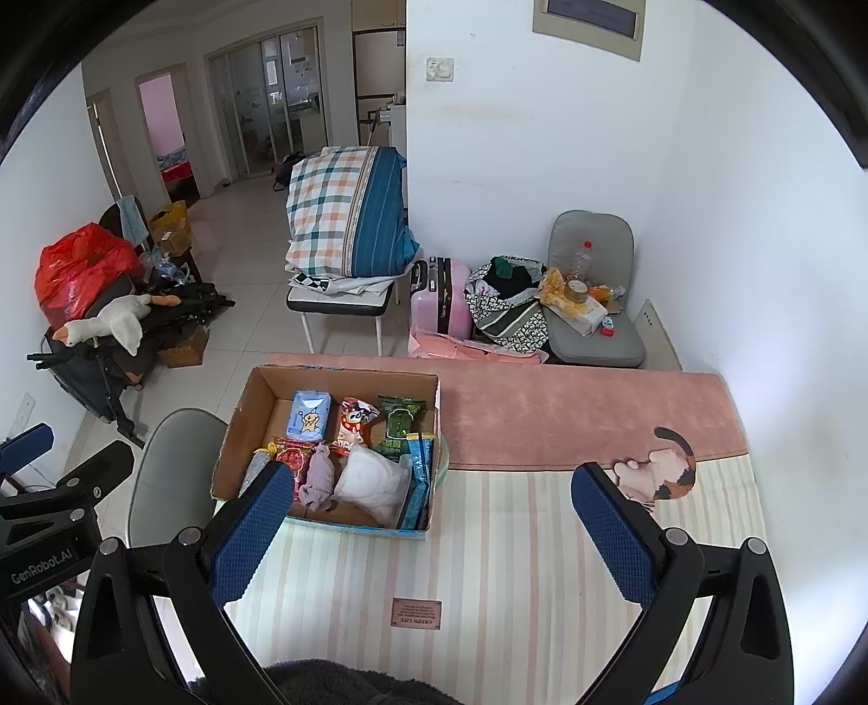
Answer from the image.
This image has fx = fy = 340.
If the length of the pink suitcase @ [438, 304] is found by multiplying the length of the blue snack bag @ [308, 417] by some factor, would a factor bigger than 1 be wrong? No.
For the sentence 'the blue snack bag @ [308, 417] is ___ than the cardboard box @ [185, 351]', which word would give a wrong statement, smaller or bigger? Bigger.
